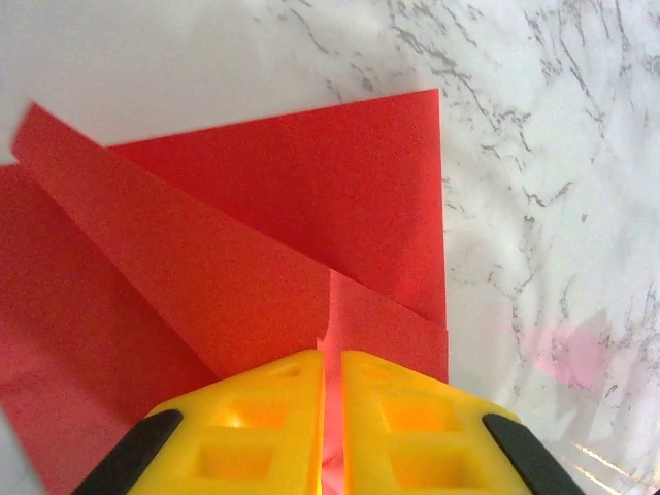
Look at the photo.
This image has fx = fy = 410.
depth of the paper seen at x=310, y=186
In m, please.
=> 0.081 m
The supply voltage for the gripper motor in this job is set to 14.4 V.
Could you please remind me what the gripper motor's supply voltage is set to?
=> 14.4 V
please estimate depth for the spot at pixel x=554, y=318
In m, please.
=> 0.162 m
What is the depth value of the spot at pixel x=435, y=59? In m, please.
=> 0.094 m
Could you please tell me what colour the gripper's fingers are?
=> Yellow
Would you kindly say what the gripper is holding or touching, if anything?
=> The gripper's fingertips are at the folded red paper, though it isn't clear whether they are gripping it.
how much further back is the spot at pixel x=605, y=242 compared to the spot at pixel x=394, y=380
In m, please.
=> 0.099 m
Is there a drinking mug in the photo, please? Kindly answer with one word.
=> No
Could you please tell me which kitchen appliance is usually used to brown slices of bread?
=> A toaster
